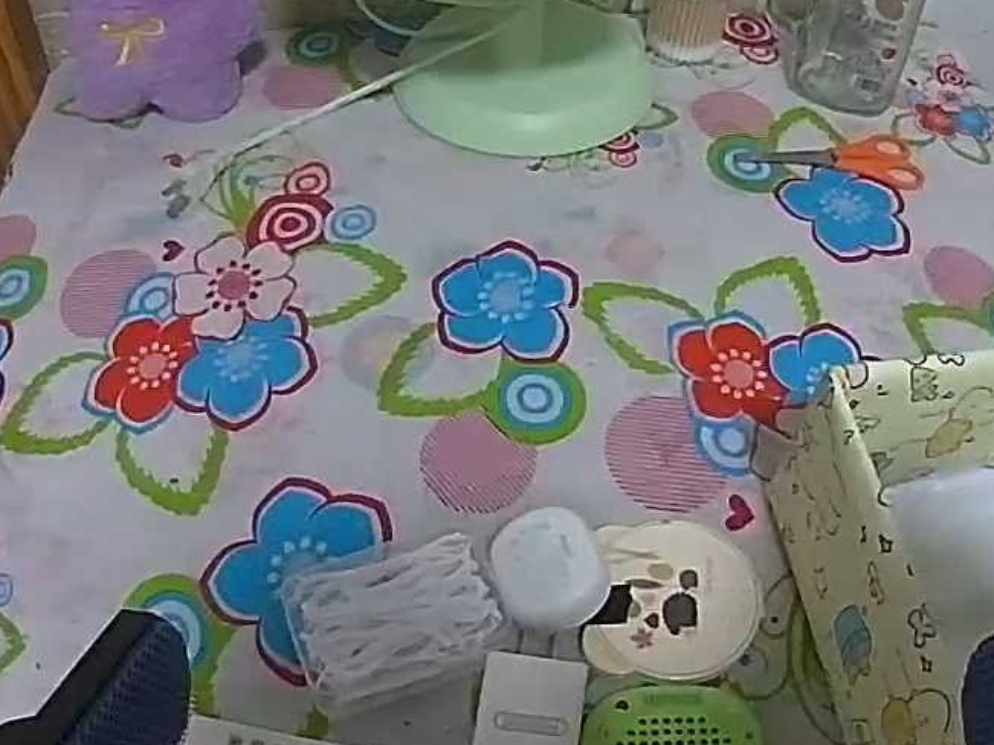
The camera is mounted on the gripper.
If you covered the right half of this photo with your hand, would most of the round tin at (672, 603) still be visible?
no
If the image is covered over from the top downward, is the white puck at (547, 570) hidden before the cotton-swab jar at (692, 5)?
no
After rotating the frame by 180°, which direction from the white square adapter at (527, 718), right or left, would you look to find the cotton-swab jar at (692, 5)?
left
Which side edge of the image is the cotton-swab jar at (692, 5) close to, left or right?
right
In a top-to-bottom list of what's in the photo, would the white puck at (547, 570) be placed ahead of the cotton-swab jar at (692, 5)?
no
